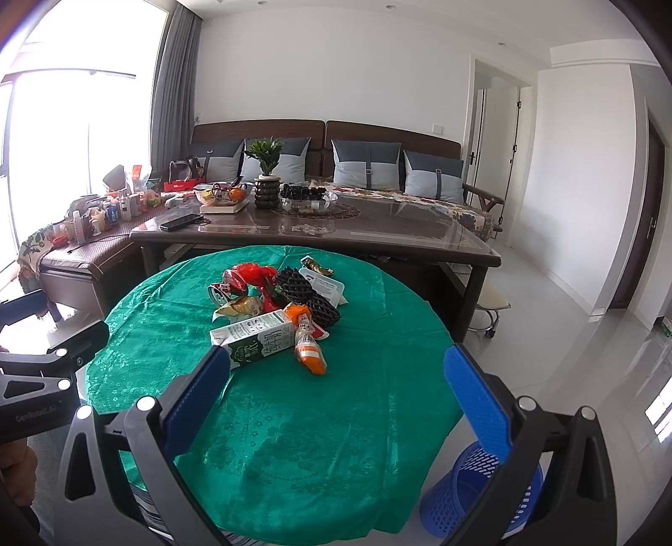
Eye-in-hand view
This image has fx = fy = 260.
Q1. camera to the surface at (x=196, y=420) distance pls
A1. 7.1 centimeters.

Q2. Of the two, the surface at (x=295, y=153) and the surface at (x=323, y=418), which one is farther back?
A2. The surface at (x=295, y=153).

Q3. Does the surface at (x=500, y=182) lie farther from the camera than the surface at (x=295, y=466)?
A3. Yes.

Q4. I'm trying to tell which is farther from the camera, the surface at (x=234, y=371) or the surface at (x=478, y=227).
A4. The surface at (x=478, y=227).

Q5. Between the surface at (x=196, y=420) and the surface at (x=478, y=227), what's the distance?
A5. 199.7 centimeters.

Q6. What's the 3D distance the surface at (x=295, y=466) to the surface at (x=234, y=371)?
A6. 15.9 centimeters.

